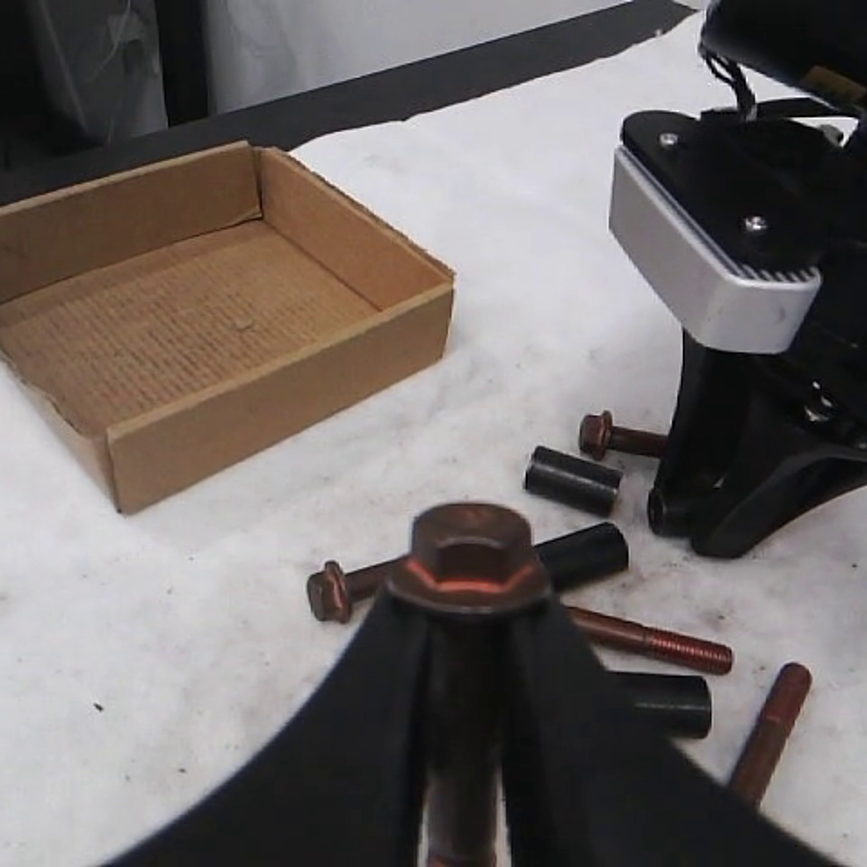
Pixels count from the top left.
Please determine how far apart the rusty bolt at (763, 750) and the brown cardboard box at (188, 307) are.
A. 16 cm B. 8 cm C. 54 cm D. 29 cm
D

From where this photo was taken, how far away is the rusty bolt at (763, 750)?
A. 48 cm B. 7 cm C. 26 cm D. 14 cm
C

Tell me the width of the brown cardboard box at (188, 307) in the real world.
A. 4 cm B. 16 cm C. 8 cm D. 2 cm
B

